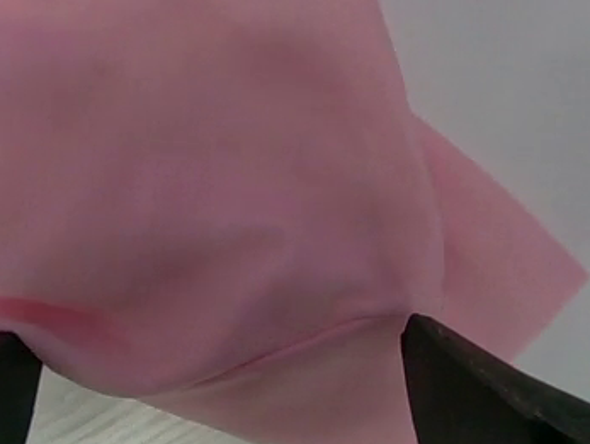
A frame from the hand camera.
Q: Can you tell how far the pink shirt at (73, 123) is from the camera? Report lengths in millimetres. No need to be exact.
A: 146 millimeters
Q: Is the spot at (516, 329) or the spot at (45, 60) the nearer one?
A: the spot at (45, 60)
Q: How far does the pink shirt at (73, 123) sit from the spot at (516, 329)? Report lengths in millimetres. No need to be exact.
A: 121 millimeters
